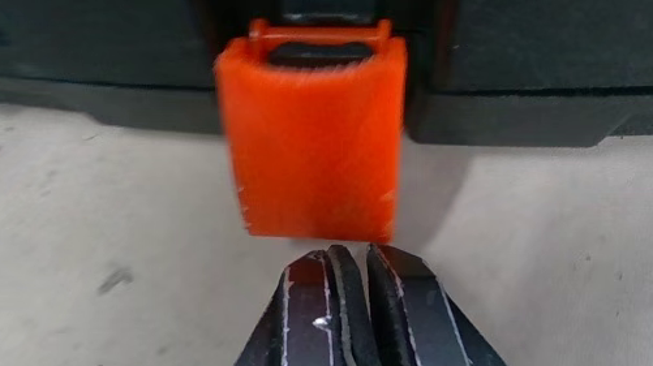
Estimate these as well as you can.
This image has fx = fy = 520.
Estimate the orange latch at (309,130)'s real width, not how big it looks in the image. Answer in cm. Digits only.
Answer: 2.6
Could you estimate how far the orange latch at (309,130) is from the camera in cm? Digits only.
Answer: 7.4
